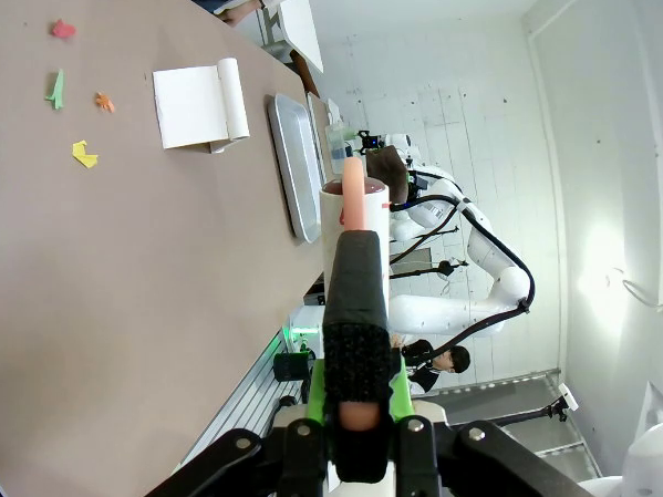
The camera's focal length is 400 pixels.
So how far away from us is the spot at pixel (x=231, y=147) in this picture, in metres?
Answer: Roughly 0.652 m.
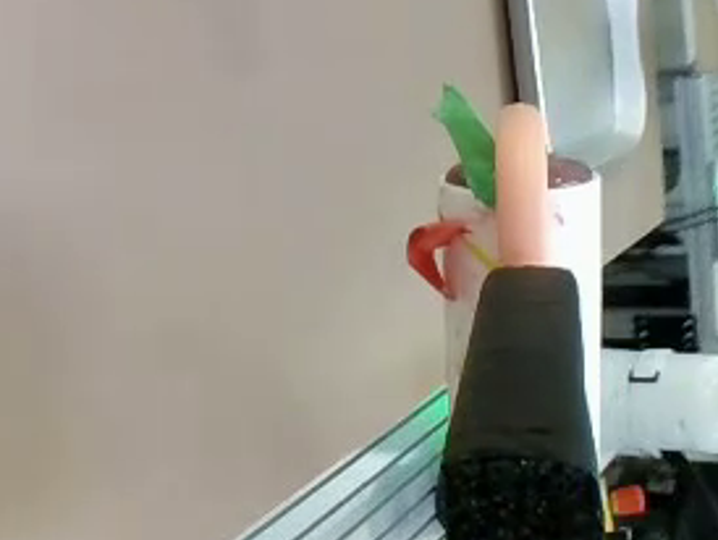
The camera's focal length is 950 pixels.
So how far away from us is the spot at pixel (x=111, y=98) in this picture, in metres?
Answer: Roughly 0.418 m.
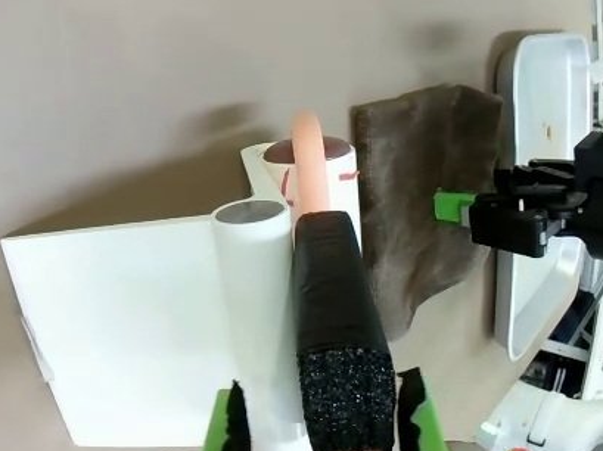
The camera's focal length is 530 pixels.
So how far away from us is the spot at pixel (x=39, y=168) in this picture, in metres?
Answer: Roughly 0.190 m.
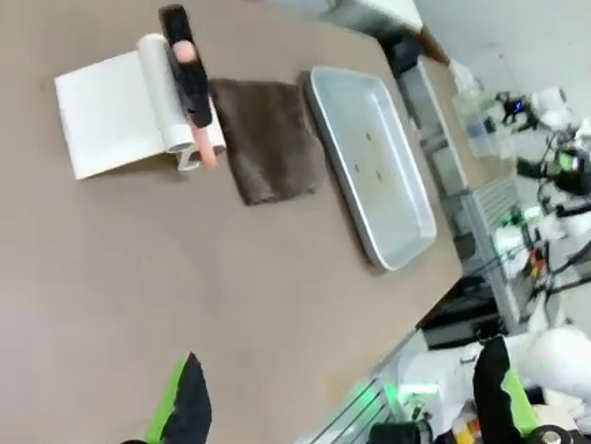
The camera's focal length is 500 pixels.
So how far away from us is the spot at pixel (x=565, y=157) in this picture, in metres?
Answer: Roughly 0.827 m.
